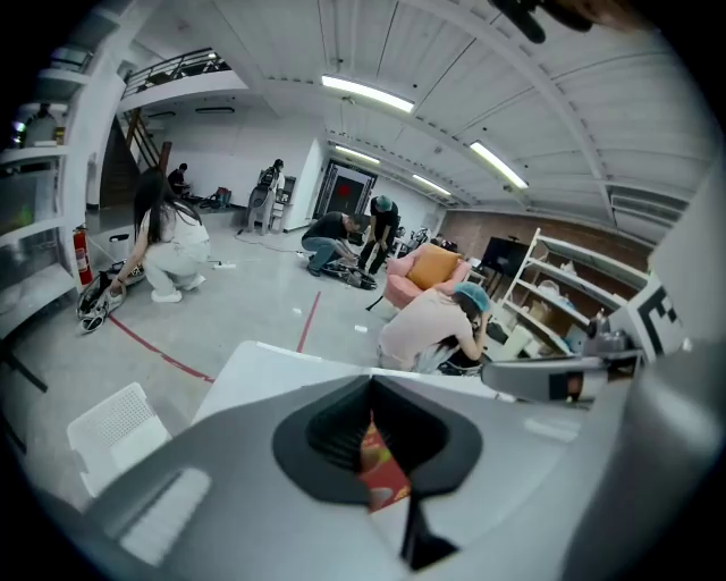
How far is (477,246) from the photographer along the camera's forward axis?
14.012 feet

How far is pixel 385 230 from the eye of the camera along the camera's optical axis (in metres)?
2.567

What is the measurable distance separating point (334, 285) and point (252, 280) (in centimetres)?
91.0

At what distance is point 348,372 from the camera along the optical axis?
1.541 ft

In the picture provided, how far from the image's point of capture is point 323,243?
1927mm

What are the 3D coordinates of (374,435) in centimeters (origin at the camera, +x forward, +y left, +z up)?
(28.4, -1.3, -29.1)

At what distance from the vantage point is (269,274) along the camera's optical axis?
1.694 metres

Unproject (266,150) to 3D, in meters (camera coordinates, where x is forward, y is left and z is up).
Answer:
(2.814, 2.253, 3.096)

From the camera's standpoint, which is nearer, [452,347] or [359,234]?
[452,347]

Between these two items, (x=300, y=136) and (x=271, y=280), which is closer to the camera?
(x=271, y=280)

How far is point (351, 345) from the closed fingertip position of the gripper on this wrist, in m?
1.154

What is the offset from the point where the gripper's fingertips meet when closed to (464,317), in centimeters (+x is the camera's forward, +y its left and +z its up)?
(70.3, -48.9, -8.5)

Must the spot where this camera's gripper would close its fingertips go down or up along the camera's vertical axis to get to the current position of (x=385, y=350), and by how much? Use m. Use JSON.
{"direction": "down", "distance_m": 0.288}

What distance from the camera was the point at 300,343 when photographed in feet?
3.412

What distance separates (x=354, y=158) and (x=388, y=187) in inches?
54.77

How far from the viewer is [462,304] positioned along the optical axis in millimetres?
899

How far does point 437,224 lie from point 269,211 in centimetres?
527.3

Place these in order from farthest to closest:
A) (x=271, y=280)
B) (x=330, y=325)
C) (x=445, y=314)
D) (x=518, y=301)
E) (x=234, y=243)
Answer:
1. (x=518, y=301)
2. (x=234, y=243)
3. (x=271, y=280)
4. (x=330, y=325)
5. (x=445, y=314)

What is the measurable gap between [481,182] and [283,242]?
4.665 m

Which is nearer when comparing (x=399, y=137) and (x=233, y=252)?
(x=233, y=252)

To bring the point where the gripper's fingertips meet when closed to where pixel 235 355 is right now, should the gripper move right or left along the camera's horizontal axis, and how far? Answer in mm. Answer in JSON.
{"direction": "left", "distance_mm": 354}

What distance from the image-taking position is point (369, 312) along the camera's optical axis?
5.736 feet

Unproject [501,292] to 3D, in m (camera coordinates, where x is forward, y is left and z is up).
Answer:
(3.089, -2.824, -0.037)

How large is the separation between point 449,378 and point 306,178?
4703 millimetres

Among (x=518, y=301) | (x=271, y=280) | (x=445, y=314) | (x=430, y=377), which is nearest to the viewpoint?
(x=430, y=377)

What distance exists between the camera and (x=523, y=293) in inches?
103.64

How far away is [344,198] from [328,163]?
4.148 ft
